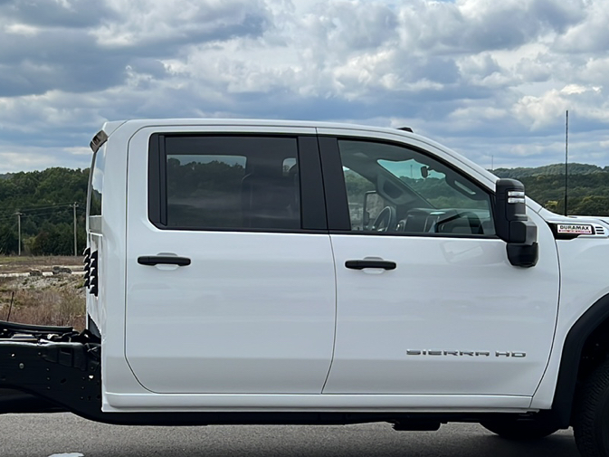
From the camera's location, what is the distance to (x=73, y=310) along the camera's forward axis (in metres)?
17.9

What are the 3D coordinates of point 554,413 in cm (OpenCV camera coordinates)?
(144, 108, 631)

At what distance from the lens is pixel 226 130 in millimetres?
6083

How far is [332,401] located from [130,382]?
1.12m

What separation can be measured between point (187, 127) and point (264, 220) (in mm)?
697

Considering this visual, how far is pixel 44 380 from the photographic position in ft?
19.4

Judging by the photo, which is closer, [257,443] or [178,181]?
[178,181]

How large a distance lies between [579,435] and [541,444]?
170 cm

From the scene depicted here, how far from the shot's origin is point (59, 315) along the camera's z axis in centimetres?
1663

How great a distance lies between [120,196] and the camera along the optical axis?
231 inches

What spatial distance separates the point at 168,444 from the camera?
25.2ft

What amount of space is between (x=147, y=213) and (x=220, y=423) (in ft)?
4.10

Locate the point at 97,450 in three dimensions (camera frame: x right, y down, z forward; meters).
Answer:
(-1.47, 1.57, 7.41)

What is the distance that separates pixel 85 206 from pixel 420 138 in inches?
86.9

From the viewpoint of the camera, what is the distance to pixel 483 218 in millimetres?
6192

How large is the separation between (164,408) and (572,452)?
11.0 ft

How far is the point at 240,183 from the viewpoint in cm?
599

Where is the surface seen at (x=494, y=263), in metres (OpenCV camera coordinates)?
(1.05, 0.20, 6.08)

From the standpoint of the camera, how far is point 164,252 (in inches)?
226

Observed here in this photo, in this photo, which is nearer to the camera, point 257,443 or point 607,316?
point 607,316
